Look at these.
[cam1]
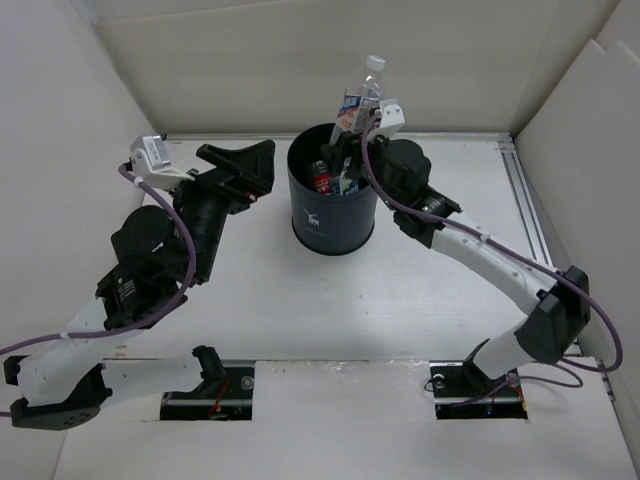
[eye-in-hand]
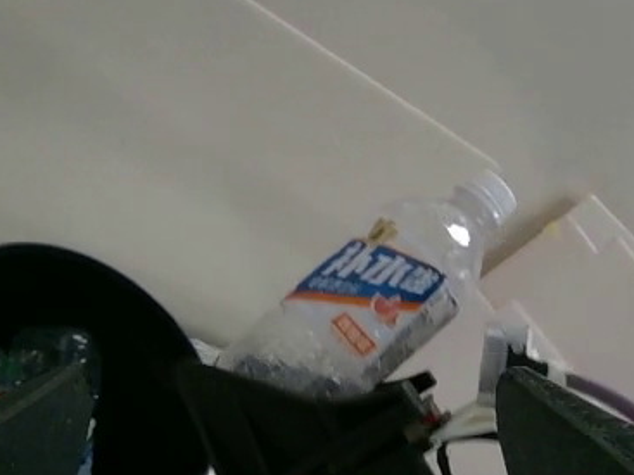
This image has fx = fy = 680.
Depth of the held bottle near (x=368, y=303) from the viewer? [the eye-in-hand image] It's about 34.1 centimetres away.
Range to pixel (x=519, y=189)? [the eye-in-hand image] The camera is 97.0 centimetres from pixel (x=519, y=189).
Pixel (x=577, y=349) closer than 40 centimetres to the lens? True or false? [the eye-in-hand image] false
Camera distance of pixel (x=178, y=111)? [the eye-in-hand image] The camera is 76.0 centimetres from pixel (x=178, y=111).
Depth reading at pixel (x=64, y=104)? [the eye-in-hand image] About 71.8 centimetres.
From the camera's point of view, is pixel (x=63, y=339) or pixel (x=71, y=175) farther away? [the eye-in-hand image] I'd go with pixel (x=71, y=175).
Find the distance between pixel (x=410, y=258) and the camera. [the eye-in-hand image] Around 34.7 centimetres.
